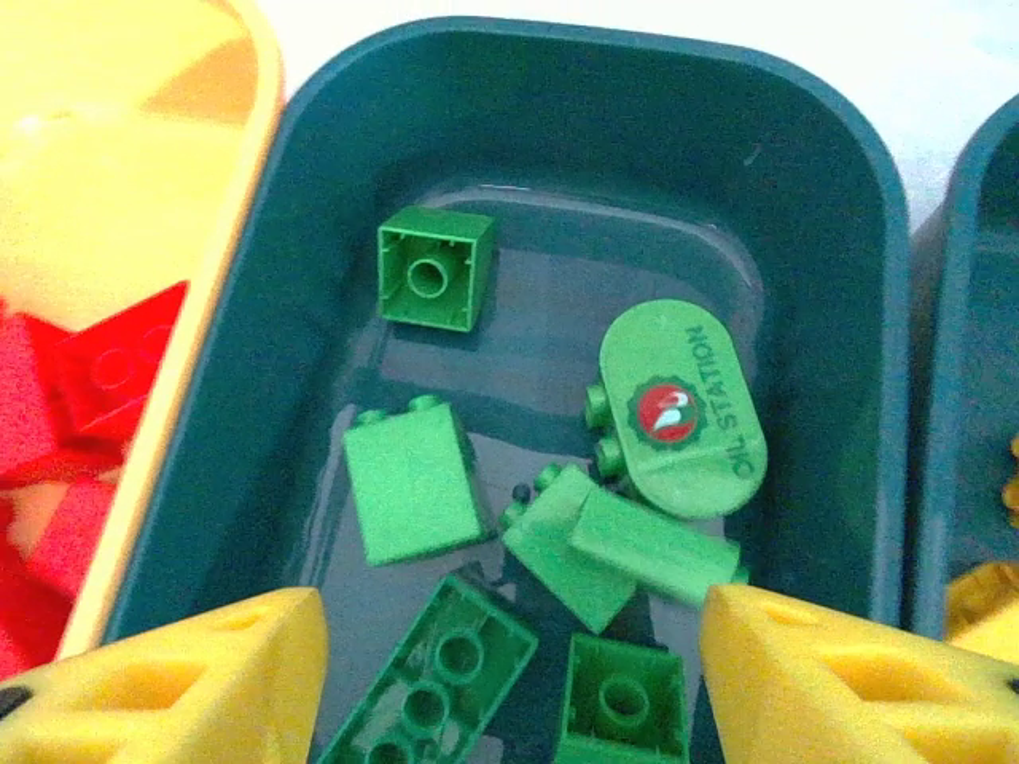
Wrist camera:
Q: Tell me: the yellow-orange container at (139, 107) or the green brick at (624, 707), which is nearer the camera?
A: green brick
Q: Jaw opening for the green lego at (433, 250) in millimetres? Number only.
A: 35
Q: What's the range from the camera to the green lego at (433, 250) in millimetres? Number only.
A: 200
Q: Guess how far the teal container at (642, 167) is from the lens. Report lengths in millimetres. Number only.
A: 207
